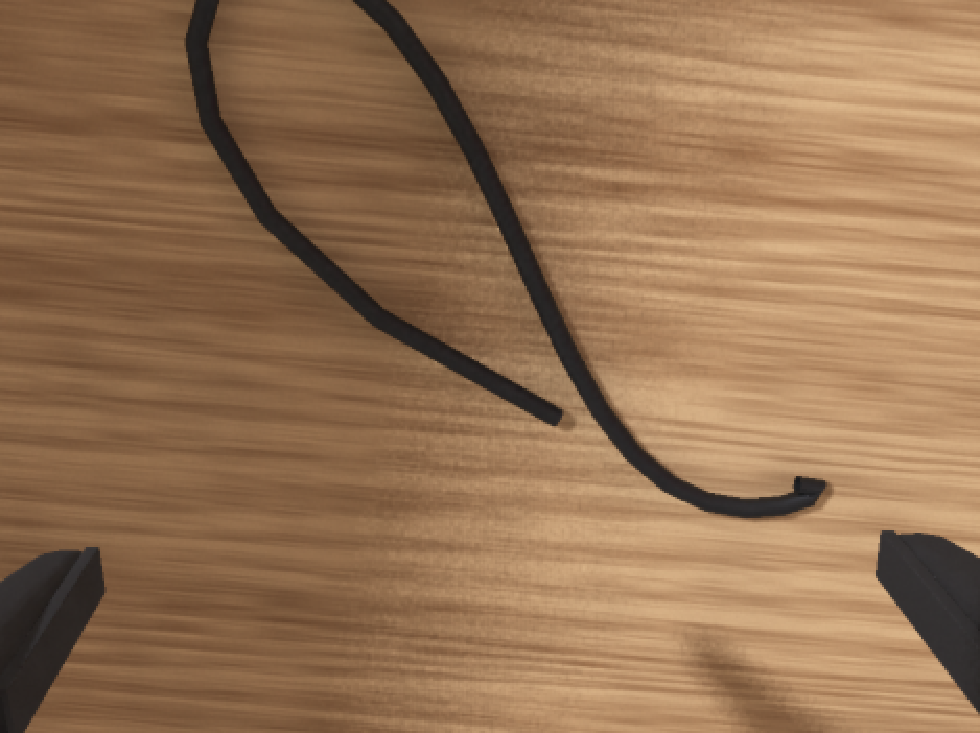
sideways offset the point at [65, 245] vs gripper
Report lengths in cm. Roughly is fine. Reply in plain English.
The side-to-side move that centers the gripper on the point at [65, 245] is 8 cm to the left.
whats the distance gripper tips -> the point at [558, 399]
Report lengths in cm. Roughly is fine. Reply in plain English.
Measured at the fingertips, my distance to the point at [558, 399] is 12 cm.
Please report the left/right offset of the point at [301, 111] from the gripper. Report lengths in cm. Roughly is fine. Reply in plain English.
Compared with the fingertips, the point at [301, 111] sits off to the side by 3 cm to the left.
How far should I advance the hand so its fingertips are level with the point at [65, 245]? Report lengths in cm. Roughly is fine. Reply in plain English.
The forward offset of the point at [65, 245] from the gripper's fingertips along the gripper's axis is 11 cm.
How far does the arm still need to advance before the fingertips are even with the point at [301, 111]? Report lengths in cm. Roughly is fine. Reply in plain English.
Counting only the direction the gripper points, the point at [301, 111] is ahead of the jaw tips by 11 cm.
